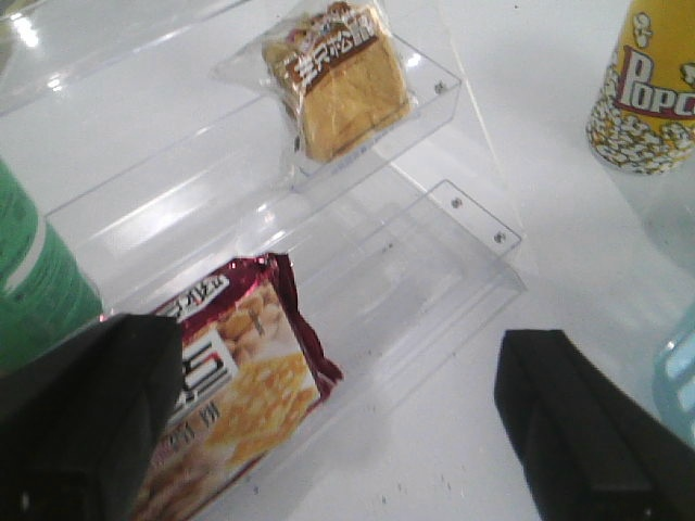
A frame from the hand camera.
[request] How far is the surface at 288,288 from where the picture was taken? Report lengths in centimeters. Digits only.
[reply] 28.5
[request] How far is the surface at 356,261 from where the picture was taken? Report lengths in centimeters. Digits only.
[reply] 42.4
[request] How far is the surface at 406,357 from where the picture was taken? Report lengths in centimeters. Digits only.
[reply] 37.7
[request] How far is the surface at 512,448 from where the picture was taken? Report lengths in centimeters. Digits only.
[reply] 34.1
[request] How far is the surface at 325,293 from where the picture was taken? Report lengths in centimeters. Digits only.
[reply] 40.7
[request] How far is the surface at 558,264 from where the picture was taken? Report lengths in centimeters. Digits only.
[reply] 42.0
